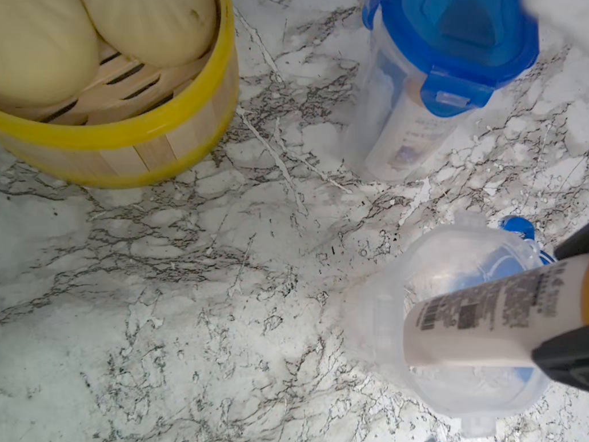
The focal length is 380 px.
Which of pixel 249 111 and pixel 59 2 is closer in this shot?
pixel 59 2

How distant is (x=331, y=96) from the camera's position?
316mm

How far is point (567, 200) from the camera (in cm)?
31.5

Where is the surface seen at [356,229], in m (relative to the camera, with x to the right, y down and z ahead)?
(0.050, 0.007, 0.289)

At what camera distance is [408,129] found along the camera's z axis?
0.22m

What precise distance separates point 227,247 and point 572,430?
0.999 ft

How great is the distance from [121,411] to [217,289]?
8.6cm

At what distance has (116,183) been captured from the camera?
10.77 inches

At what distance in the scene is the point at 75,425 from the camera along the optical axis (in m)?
0.24

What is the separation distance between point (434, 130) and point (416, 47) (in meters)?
0.06

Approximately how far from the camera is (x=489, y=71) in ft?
0.55

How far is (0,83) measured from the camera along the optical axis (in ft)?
0.80

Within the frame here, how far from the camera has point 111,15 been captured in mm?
254

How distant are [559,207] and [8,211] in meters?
0.41

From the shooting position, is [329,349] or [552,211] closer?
[329,349]

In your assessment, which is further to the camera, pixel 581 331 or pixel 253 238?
pixel 253 238

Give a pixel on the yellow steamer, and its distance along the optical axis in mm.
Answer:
[77, 143], 231 mm

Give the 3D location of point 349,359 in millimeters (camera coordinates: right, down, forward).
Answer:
(41, 93, 265)
